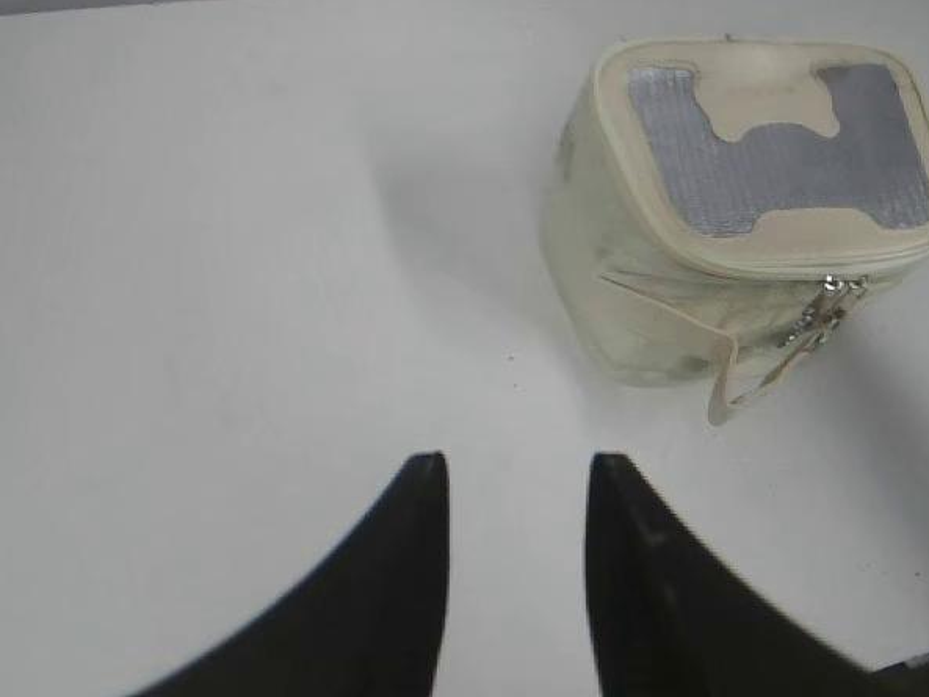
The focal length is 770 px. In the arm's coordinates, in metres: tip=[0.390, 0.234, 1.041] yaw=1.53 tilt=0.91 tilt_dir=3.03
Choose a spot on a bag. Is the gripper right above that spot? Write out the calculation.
Bag: at (627, 292)
Where the gripper would land: (450, 686)
Offset right in the picture ≈ 0.083 m
Offset up in the picture ≈ 0.180 m
Picture right, in the arm's axes = (cos(yaw), sin(yaw)) = (cos(1.53), sin(1.53)) = (0.041, 0.999)
Picture up, in the arm's axes = (-sin(yaw), cos(yaw)) = (-0.999, 0.041)
Move = offset right × picture right + offset up × picture up = 0.083 × (0.041, 0.999) + 0.180 × (-0.999, 0.041) = (-0.176, 0.090) m
Goal = tip + move = (0.390, 0.234) + (-0.176, 0.090) = (0.214, 0.324) m
Length of the move = √((-0.176)² + 0.090²) = 0.198 m
Lined up (within 0.02 m)? 0.198 ≥ 0.02, so no
